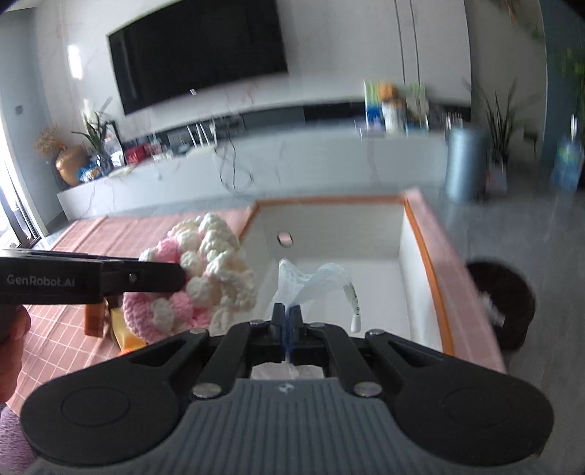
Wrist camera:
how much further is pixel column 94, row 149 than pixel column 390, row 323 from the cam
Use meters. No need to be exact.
1.5 metres.
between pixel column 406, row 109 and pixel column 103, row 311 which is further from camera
Pixel column 406, row 109.
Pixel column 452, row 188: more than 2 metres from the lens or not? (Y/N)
N.
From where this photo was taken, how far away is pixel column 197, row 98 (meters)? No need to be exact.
1.5 metres.
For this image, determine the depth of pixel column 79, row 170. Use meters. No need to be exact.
1.8 metres.
